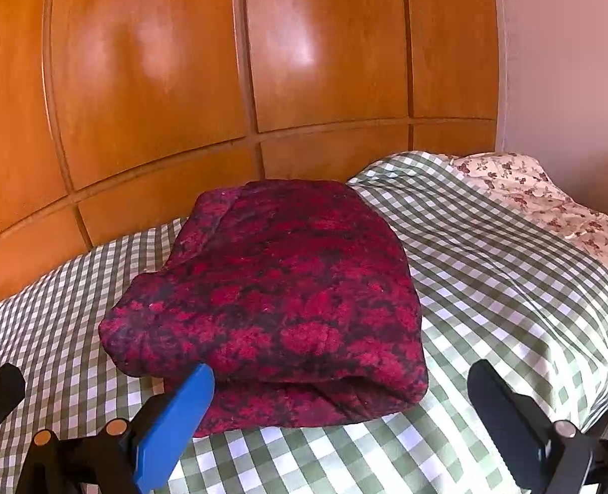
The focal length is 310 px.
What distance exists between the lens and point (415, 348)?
0.596ft

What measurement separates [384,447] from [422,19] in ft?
2.711

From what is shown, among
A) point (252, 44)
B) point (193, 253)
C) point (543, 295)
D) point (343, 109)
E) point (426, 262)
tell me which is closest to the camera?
point (193, 253)

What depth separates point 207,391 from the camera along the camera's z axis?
4.22 inches

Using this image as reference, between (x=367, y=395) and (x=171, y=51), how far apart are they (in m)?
0.607

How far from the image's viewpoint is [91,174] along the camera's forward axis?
490mm

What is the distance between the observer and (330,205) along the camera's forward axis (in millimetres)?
294

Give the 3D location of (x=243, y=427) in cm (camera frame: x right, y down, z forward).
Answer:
(-4.9, 13.4, 20.2)

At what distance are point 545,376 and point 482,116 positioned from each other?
0.838 metres

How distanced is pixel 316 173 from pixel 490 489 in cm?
65.4

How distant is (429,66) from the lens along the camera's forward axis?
63.5 centimetres

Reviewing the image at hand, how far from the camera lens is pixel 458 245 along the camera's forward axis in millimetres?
435

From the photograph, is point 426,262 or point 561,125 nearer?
point 426,262

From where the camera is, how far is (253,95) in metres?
0.556

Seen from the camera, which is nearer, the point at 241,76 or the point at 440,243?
the point at 440,243

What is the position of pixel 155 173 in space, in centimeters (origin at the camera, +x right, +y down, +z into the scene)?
(-29.4, -14.7, 54.9)

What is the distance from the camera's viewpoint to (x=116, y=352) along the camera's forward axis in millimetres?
154

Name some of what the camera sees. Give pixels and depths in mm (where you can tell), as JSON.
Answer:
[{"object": "plain pale wall", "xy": [590, 67]}, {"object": "bed", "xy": [514, 263], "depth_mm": 372}, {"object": "flower-printed quilt", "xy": [585, 227], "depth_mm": 426}]
